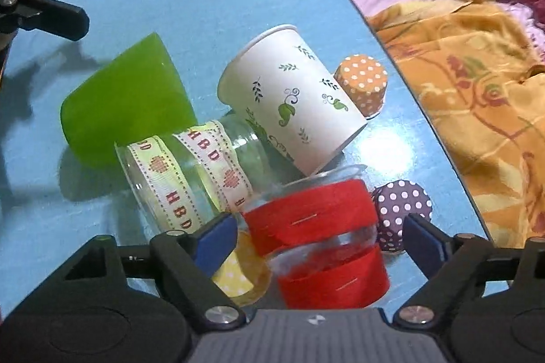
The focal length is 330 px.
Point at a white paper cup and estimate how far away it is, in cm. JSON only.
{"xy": [276, 83], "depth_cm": 19.7}
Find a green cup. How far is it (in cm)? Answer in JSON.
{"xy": [133, 100], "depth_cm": 17.3}
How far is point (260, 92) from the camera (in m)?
0.198
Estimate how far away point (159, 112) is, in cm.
18.1
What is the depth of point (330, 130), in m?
0.199
